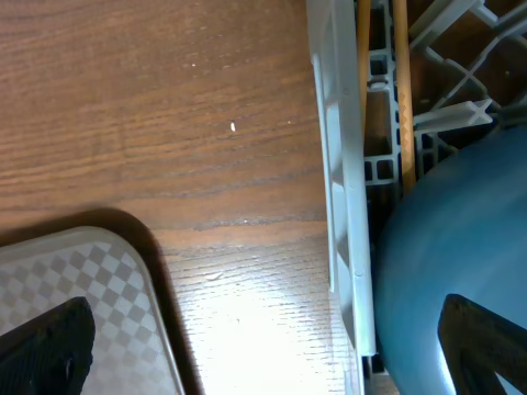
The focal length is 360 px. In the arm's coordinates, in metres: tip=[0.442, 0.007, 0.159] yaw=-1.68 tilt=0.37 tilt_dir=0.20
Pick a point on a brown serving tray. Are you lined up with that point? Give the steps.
Brown serving tray: at (19, 285)
Spot straight below the gripper: (286, 226)
Gap right in the picture ≈ -0.219 m
Gap up in the picture ≈ -0.055 m
Picture right, in the arm's axes = (cos(yaw), sin(yaw)) = (cos(-1.68), sin(-1.68)) = (-0.109, -0.994)
Picture up, in the arm's axes = (-sin(yaw), cos(yaw)) = (0.994, -0.109)
Move = gap right × picture right + gap up × picture up = -0.219 × (-0.109, -0.994) + (-0.055) × (0.994, -0.109) = (-0.031, 0.224) m
Goal = tip + move = (0.442, 0.007) + (-0.031, 0.224) = (0.411, 0.231) m
Length of the move = √((-0.031)² + 0.224²) = 0.226 m
Lined up (within 0.02 m)? 0.226 ≥ 0.02, so no
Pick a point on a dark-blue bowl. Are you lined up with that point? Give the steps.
Dark-blue bowl: at (503, 219)
Spot straight below the gripper: (286, 226)
Gap right in the picture ≈ 0.095 m
Gap up in the picture ≈ 0.022 m
Picture right, in the arm's axes = (cos(yaw), sin(yaw)) = (cos(-1.68), sin(-1.68)) = (-0.109, -0.994)
Picture up, in the arm's axes = (-sin(yaw), cos(yaw)) = (0.994, -0.109)
Move = gap right × picture right + gap up × picture up = 0.095 × (-0.109, -0.994) + 0.022 × (0.994, -0.109) = (0.012, -0.097) m
Goal = tip + move = (0.442, 0.007) + (0.012, -0.097) = (0.454, -0.090) m
Length of the move = √(0.012² + (-0.097)²) = 0.098 m
Lined up (within 0.02 m)? 0.098 ≥ 0.02, so no
